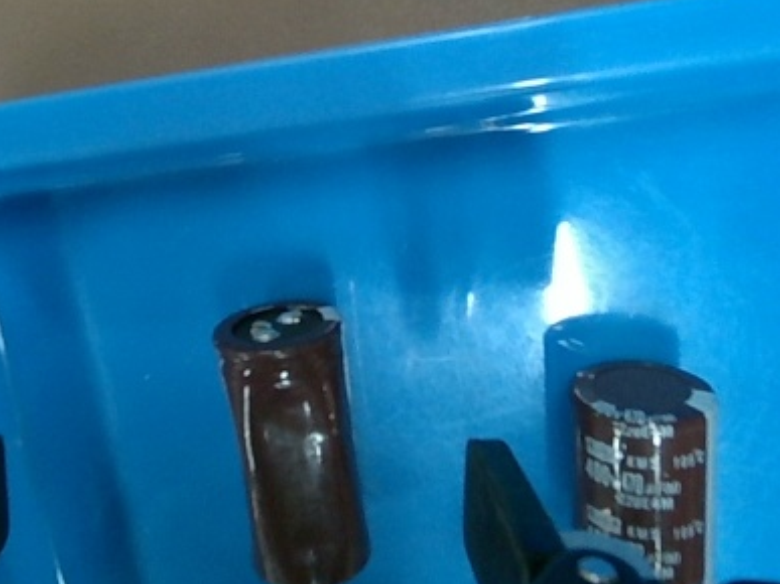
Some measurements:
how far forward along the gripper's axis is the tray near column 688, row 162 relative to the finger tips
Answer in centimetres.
1.2cm along the approach axis.
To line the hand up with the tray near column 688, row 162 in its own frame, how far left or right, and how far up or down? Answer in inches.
Move the gripper 3.9in right and 2.6in up.
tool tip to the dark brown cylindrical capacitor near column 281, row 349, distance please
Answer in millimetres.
Close to 29mm.
